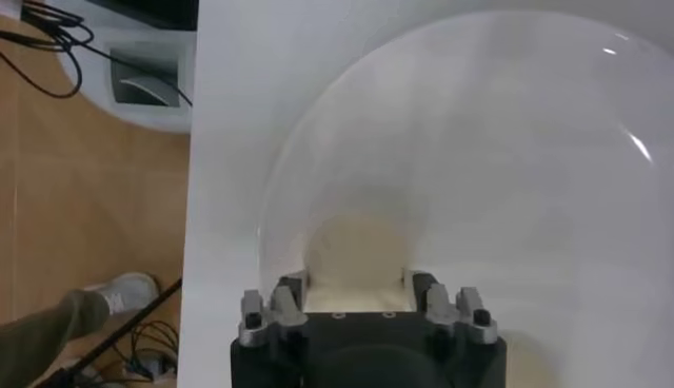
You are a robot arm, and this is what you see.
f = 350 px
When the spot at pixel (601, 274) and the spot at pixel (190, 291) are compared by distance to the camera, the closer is the spot at pixel (601, 274).
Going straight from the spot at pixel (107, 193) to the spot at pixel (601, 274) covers 1.175m.
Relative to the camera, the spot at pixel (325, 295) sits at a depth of 0.221m.
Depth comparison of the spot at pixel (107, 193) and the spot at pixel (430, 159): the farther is the spot at pixel (107, 193).
